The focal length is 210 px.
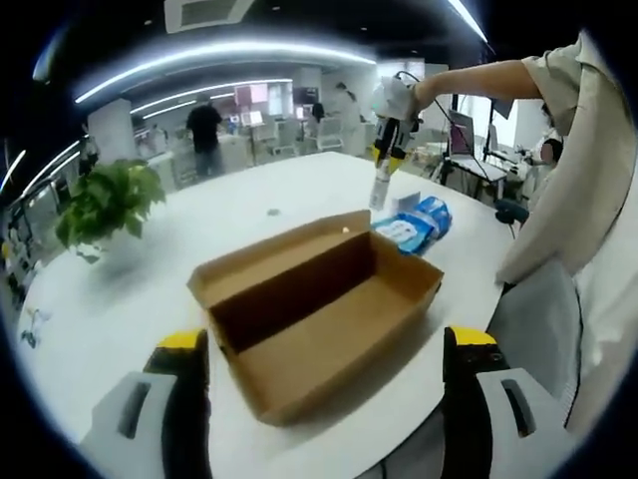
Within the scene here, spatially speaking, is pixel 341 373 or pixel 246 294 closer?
pixel 341 373

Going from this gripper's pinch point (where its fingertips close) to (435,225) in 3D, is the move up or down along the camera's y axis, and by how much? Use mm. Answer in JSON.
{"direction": "up", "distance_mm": 82}

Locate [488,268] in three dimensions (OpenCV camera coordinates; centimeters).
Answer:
(38.4, 7.4, 38.5)

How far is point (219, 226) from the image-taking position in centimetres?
56.0

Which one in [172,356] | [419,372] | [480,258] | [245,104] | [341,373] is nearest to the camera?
[172,356]

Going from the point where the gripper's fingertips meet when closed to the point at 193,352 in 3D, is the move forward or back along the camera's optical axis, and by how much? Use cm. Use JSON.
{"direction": "back", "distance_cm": 5.4}

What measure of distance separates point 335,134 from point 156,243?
340.7 centimetres

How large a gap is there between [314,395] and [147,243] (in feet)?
2.155

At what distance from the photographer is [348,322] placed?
1.011 ft

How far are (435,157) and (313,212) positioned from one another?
2.331m

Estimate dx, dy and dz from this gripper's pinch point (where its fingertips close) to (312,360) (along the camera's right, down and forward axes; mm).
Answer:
(-16, 118, 130)

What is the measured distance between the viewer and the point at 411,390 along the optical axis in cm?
20.7

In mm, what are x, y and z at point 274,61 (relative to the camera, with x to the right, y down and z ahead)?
(-1020, -3474, 2981)

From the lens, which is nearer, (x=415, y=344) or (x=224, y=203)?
(x=415, y=344)

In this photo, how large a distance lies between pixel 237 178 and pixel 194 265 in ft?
2.057

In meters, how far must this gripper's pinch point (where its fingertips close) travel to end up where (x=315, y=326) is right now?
0.199

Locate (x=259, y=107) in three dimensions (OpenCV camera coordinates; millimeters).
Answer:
(-1086, -2121, 2839)

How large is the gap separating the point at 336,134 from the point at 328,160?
2.574 metres

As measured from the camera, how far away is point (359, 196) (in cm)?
70.7

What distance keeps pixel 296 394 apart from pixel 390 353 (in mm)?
142

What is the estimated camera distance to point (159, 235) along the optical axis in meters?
0.526

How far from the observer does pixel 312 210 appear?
0.621 metres

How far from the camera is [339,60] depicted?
147.90 inches

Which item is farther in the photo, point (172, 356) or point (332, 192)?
point (332, 192)

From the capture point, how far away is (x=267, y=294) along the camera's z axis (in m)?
0.276

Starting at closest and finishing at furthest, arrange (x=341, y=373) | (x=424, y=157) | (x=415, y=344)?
(x=341, y=373) → (x=415, y=344) → (x=424, y=157)

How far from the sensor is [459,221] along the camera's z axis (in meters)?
0.566
